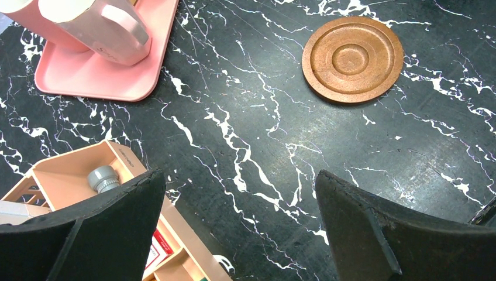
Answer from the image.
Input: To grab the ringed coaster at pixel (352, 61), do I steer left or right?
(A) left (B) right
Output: B
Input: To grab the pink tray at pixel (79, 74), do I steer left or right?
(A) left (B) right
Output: A
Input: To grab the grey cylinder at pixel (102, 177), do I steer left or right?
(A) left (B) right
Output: A
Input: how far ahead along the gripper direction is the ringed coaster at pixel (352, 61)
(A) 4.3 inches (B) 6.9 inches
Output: B
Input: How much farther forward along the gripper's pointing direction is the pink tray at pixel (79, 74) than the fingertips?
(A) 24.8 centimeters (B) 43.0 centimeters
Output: A
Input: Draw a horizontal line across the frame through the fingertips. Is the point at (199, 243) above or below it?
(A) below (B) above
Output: A
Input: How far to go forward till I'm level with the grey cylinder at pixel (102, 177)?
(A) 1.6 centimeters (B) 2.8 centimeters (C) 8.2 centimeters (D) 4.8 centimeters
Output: C
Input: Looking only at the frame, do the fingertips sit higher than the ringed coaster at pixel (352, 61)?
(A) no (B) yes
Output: A
